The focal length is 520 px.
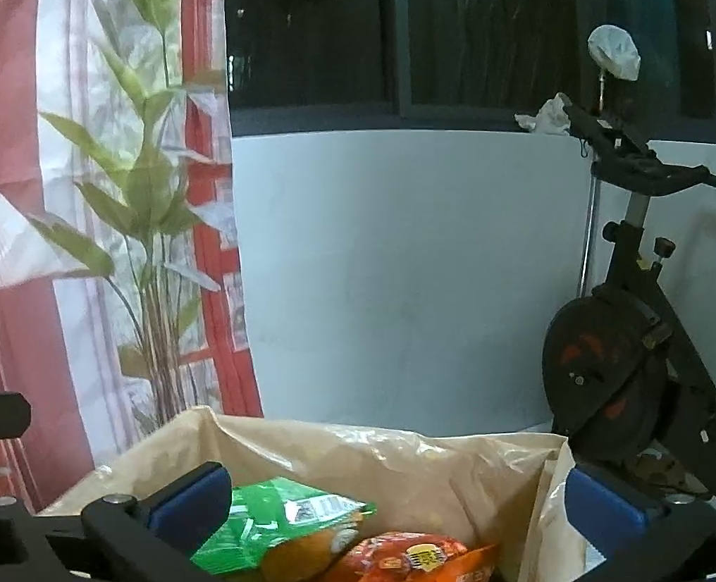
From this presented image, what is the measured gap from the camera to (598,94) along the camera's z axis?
1.56m

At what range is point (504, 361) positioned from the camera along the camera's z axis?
156.7 cm

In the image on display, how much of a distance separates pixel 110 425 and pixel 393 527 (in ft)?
1.76

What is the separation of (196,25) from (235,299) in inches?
19.56

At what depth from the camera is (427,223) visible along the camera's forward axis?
4.588 feet

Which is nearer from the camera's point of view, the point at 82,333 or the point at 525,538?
the point at 525,538

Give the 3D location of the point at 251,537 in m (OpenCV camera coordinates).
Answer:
(-0.064, 0.142, 0.278)

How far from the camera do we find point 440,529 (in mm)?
353

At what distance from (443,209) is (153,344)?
34.92 inches

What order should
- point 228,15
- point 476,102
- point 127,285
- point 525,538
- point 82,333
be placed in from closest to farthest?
1. point 525,538
2. point 82,333
3. point 127,285
4. point 228,15
5. point 476,102

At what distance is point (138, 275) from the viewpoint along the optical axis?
0.75 m

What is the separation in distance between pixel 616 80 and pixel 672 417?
3.594 feet

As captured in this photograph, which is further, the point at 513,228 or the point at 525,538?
the point at 513,228

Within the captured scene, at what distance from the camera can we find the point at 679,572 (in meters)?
0.06

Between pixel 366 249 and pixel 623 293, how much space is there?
665 mm

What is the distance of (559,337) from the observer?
146.7 cm

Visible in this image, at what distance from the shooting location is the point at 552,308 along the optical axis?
5.246 feet

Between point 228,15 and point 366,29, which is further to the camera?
point 366,29

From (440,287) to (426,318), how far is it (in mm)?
95

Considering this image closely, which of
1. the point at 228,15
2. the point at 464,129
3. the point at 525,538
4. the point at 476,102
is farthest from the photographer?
the point at 476,102

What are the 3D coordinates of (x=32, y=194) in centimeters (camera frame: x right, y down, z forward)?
(-41.9, -13.3, 57.7)

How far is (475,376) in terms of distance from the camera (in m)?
1.54

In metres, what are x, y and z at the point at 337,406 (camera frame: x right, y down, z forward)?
(-0.055, 0.308, 1.393)
